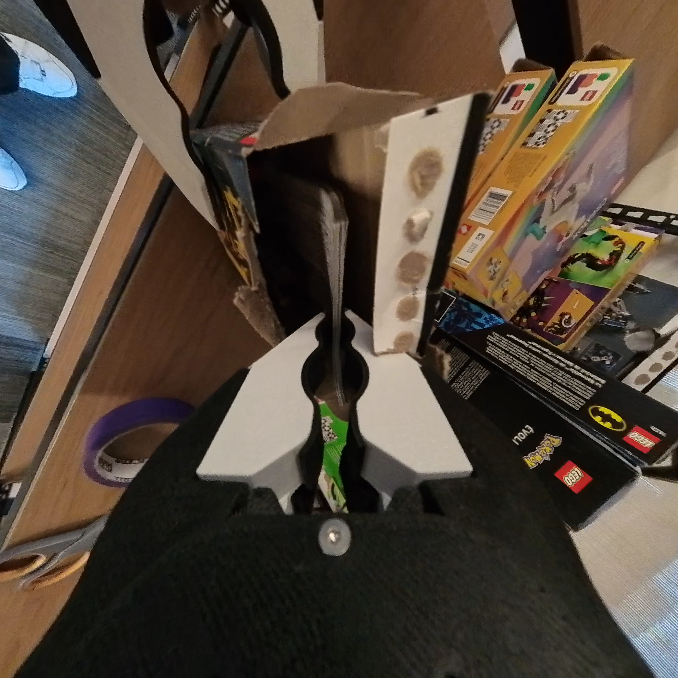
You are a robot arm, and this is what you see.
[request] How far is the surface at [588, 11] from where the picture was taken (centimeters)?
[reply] Approx. 27.8 centimeters.
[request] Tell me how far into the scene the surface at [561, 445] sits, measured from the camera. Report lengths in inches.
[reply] Approx. 10.6 inches.
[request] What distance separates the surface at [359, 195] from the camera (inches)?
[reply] Approx. 3.2 inches.
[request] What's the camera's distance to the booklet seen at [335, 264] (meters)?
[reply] Approx. 0.098 meters.
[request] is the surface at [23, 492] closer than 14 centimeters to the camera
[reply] No.
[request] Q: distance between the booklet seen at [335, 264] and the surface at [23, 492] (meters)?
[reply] Approx. 0.381 meters.
